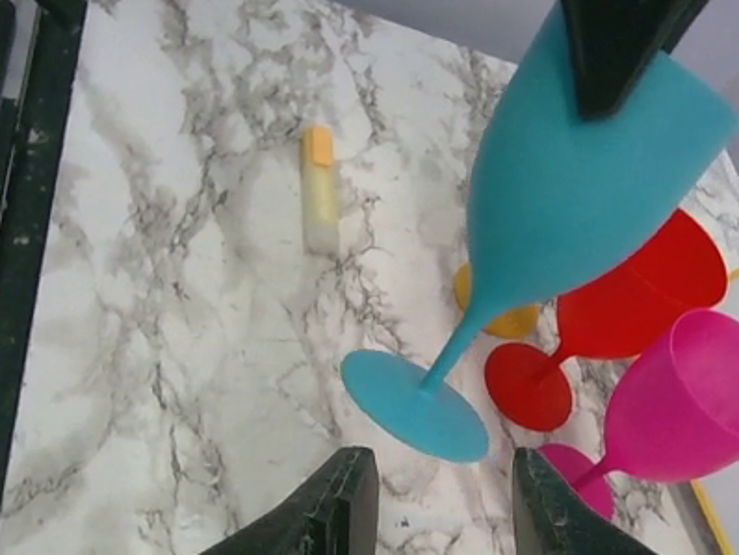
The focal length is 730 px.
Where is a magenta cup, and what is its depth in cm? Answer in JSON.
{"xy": [726, 388], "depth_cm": 43.2}
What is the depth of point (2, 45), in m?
0.471
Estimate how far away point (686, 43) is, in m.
0.860
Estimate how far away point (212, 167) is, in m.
0.515
